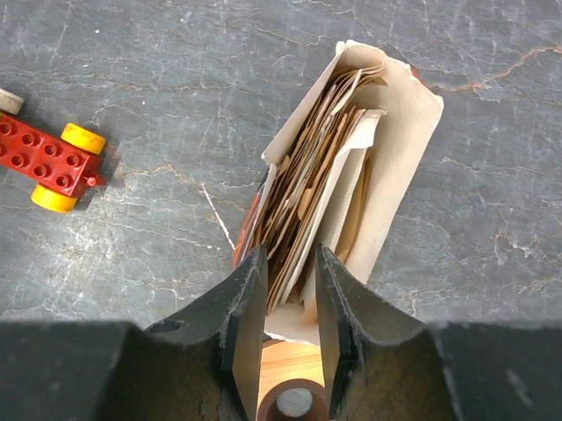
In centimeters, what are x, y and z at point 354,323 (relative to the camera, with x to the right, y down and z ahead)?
(1.5, 2.2, 7.5)

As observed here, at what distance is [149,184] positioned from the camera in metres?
0.297

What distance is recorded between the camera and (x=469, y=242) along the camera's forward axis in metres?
0.314

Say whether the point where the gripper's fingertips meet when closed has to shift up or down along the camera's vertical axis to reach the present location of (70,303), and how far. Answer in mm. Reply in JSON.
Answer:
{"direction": "down", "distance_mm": 55}

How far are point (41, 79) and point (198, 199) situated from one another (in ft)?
0.480

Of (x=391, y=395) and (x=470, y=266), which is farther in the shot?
(x=470, y=266)

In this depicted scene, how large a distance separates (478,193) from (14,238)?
1.215 feet

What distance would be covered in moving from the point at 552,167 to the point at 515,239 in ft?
0.234

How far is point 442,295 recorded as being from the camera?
1.031 feet

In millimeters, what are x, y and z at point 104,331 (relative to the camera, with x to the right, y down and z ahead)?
(-16, 11, 34)

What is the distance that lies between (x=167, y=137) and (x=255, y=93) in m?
0.077

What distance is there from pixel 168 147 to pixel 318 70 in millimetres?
133

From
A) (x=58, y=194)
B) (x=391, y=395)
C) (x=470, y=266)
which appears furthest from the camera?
(x=470, y=266)

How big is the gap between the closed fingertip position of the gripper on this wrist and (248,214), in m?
0.153

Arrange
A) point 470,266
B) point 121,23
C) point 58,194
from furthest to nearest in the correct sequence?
point 470,266, point 121,23, point 58,194

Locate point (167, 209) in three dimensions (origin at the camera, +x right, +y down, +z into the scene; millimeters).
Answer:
(-88, -1, 299)

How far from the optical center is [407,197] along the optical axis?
0.309 meters

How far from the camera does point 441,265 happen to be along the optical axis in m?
0.313

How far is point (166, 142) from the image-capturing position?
297 mm

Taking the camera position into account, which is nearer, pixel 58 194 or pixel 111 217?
pixel 58 194

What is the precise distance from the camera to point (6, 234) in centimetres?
29.3

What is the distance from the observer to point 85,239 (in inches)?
11.65

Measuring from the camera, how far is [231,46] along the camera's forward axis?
297mm

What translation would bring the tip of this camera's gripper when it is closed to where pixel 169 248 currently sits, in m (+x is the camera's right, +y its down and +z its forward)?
(-0.090, 0.013, 0.150)

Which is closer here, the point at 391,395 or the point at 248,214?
the point at 391,395

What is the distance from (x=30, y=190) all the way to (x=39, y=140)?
50mm

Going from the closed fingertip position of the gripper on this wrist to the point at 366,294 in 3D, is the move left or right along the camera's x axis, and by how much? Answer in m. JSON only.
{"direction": "right", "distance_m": 0.017}
